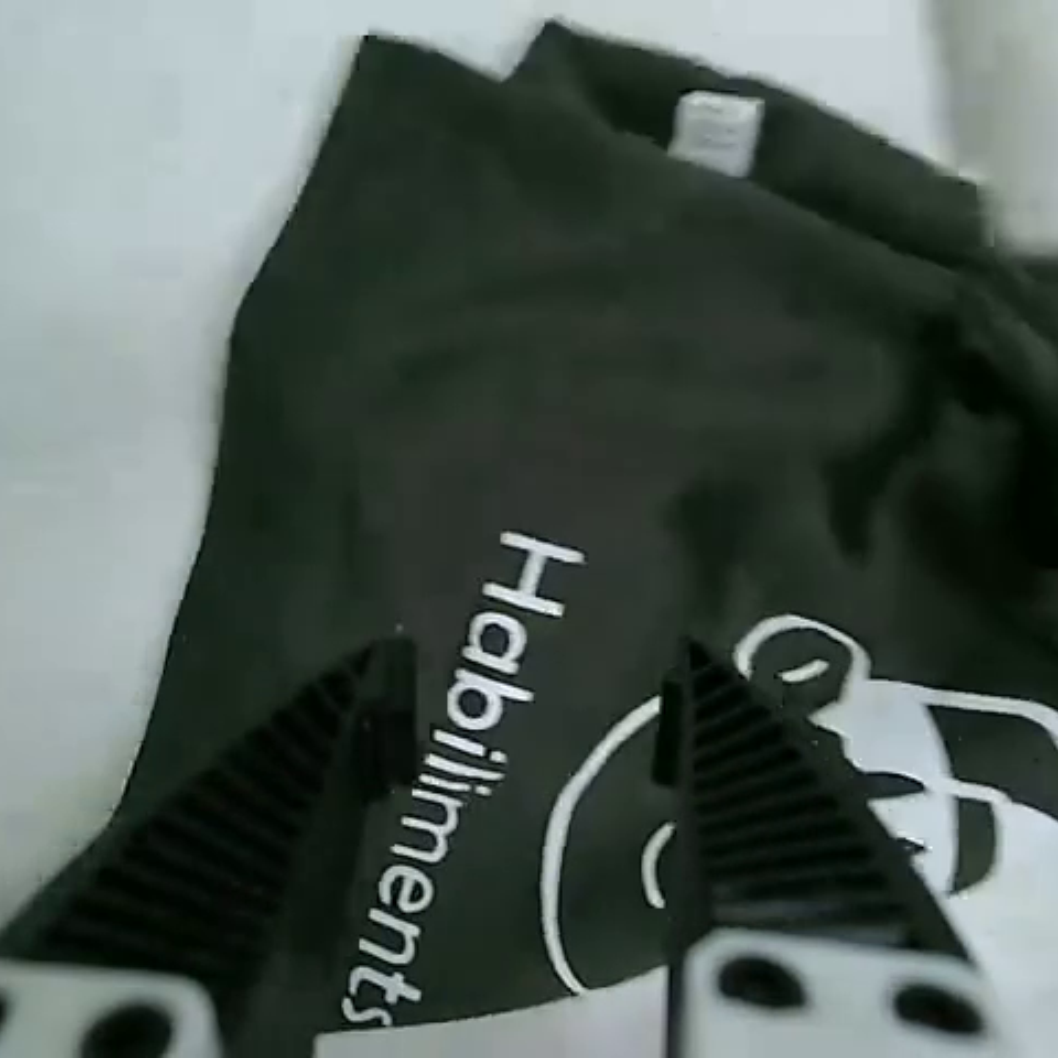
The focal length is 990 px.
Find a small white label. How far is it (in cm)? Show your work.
Location: (719, 135)
Opposite edges: (675, 123), (757, 139)
Span in the image = sqrt((757 - 675)**2 + (139 - 123)**2) = 84 px
True span ~ 1.8 cm
Distance = focal length * true span / span in the image = 990 * 1.8 / 84 = 21.2 cm
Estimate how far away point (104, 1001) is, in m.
0.072
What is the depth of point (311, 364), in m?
0.238
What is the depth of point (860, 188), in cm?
21.7
